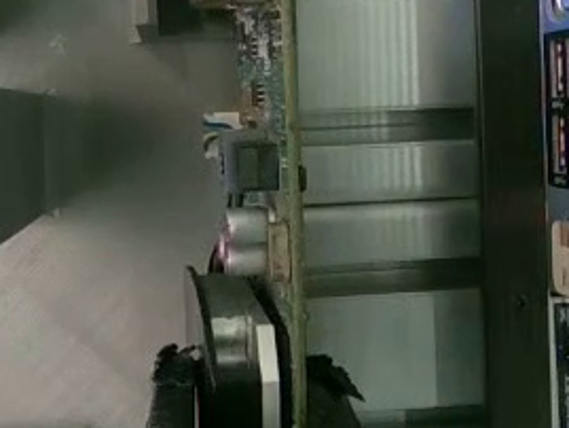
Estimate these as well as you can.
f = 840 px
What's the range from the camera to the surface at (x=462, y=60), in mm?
The depth is 221 mm.
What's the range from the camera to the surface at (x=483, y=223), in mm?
The depth is 212 mm.
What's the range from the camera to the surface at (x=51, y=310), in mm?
The depth is 212 mm.
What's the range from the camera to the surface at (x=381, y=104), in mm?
The depth is 220 mm.
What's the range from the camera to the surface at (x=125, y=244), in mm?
The depth is 213 mm.
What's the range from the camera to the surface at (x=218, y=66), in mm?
The depth is 211 mm.
